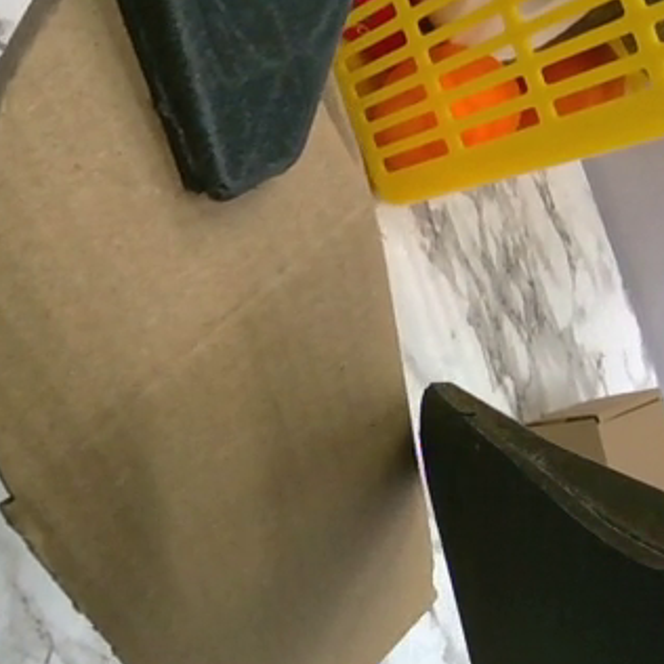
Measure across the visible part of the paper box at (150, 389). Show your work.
Physical size ~ 5.8 cm
Edge pixels: (6, 504), (373, 213)
Apparent size = sqrt((373 - 6)**2 + (504 - 213)**2) = 468 px
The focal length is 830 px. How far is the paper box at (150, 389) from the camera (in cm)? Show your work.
Distance = focal length * physical size / apparent size = 830 * 5.8 / 468 = 10.3 cm
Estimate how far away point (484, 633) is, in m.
0.12
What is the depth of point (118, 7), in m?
0.08
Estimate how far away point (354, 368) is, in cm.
11.7
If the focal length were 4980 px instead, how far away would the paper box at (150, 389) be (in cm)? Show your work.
Distance = focal length * physical size / apparent size = 4980 * 5.8 / 468 = 61.7 cm
